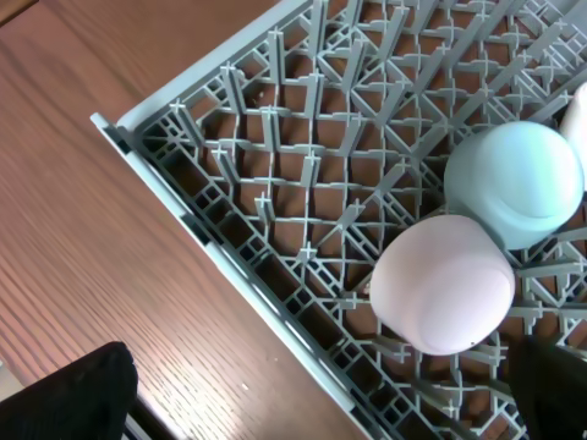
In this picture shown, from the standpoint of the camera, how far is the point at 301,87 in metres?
0.42

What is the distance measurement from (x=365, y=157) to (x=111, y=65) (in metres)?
0.29

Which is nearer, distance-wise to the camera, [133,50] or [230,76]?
[230,76]

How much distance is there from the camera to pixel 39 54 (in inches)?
17.36

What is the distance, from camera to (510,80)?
42.4 centimetres

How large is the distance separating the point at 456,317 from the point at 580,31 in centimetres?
38.8

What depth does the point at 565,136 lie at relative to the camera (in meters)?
0.35

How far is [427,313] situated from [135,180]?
1.013 ft

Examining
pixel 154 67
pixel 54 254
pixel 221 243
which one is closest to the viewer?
pixel 221 243

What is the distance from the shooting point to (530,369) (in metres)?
0.08

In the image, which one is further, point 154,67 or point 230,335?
point 154,67

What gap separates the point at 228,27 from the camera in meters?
0.45

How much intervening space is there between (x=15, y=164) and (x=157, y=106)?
160 millimetres

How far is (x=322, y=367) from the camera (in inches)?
11.60

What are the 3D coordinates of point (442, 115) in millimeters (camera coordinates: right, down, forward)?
(160, -112, 417)

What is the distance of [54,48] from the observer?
442mm

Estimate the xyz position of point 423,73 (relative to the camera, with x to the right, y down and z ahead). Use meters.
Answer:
(0.142, -0.159, 0.423)
